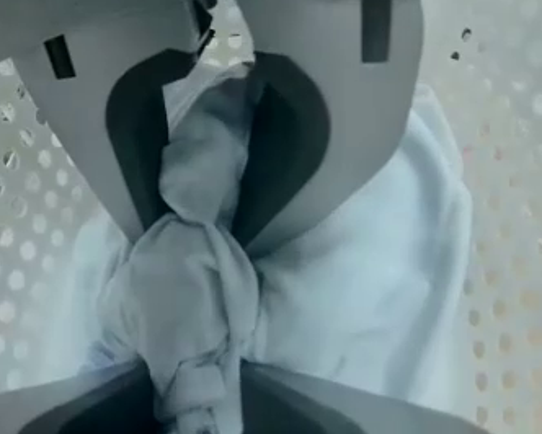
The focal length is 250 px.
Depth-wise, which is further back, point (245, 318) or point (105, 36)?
point (245, 318)
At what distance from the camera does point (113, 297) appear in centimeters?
8.3 cm
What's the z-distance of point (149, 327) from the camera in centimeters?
7.8 cm
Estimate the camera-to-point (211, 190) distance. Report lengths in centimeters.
9.6 cm
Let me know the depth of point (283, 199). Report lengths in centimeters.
8.0 cm
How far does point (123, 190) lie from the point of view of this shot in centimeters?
7.2 cm
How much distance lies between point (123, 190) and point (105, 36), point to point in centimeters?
4.8 cm
